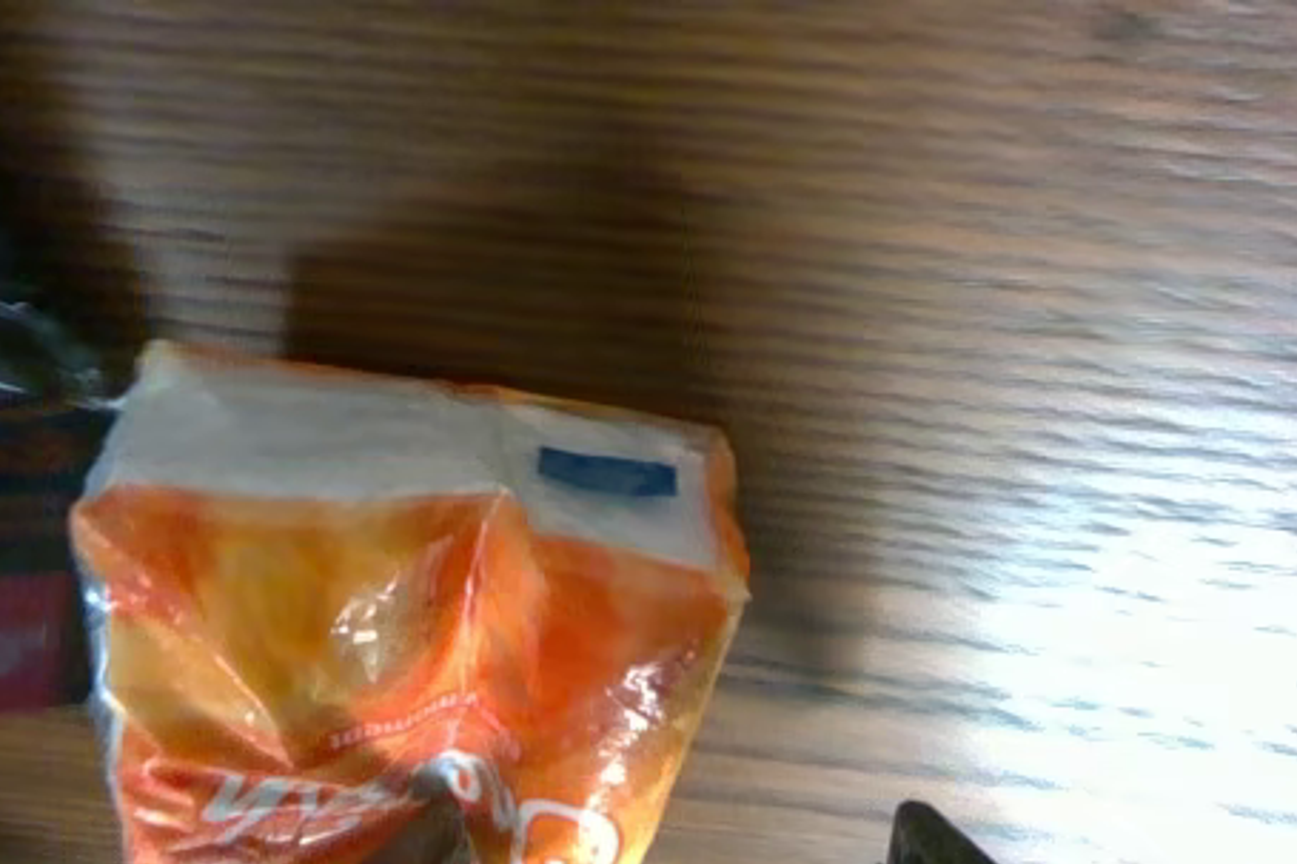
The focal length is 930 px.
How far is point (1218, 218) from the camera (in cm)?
7.3
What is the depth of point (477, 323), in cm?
8.3
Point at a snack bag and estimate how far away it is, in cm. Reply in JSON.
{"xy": [417, 568], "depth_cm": 7.0}
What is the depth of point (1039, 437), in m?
0.085
